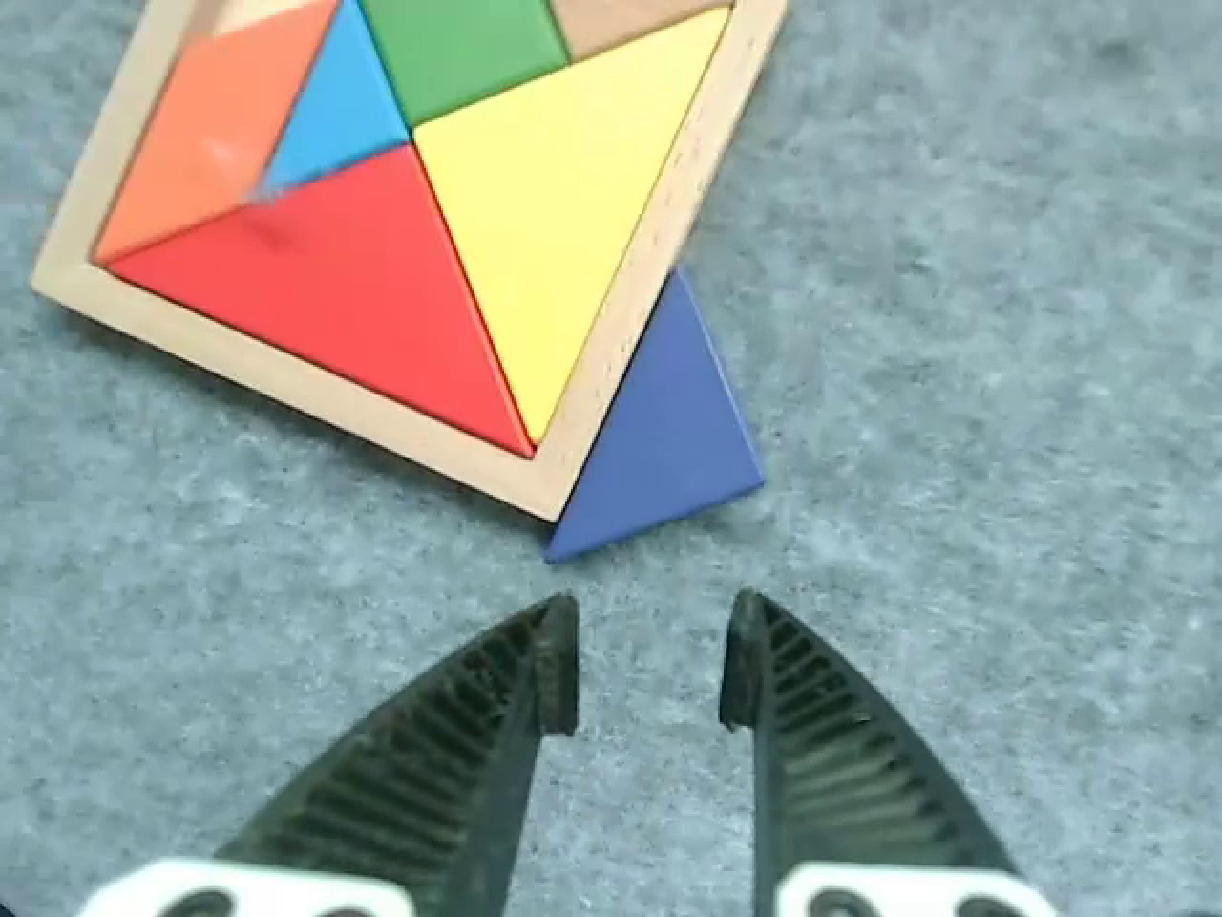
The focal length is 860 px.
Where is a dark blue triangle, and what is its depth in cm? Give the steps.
Pixel: (659, 430)
Edge pixels: (609, 414), (760, 482)
Apparent size = √((760 - 609)² + (482 - 414)²) = 166 px
Real size ≈ 3.4 cm
Distance from the camera = focal length × real size / apparent size = 860 × 3.4 / 166 = 17.6 cm
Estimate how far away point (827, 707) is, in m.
0.099
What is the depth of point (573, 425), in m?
0.175
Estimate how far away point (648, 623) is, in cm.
18.2
